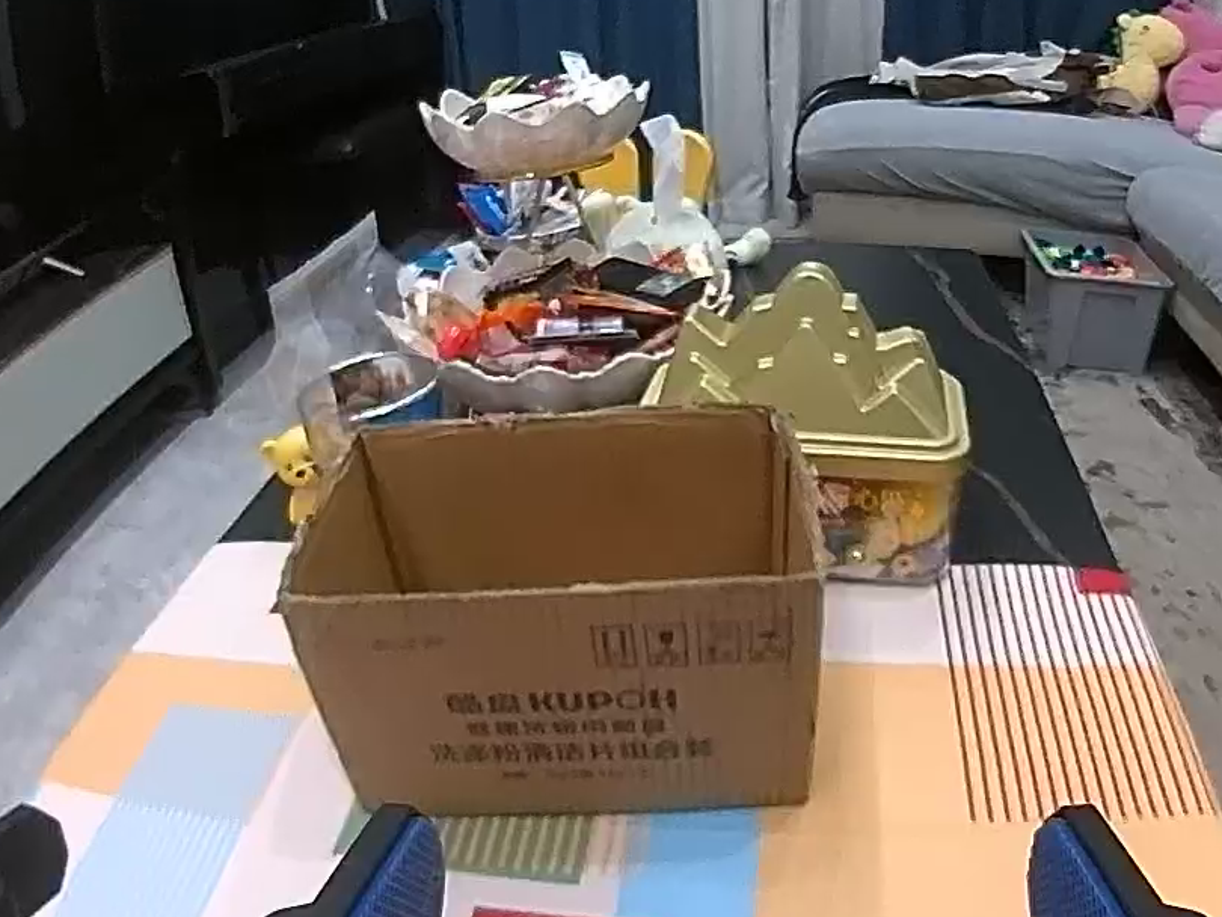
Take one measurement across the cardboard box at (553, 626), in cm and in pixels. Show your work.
Actual span ~ 20.6 cm
Opposite edges: (547, 416), (559, 812)
Span in pixels = sqrt((559 - 547)**2 + (812 - 416)**2) = 396 px
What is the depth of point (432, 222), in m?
2.71
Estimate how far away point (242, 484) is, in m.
1.55
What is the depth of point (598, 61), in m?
2.44
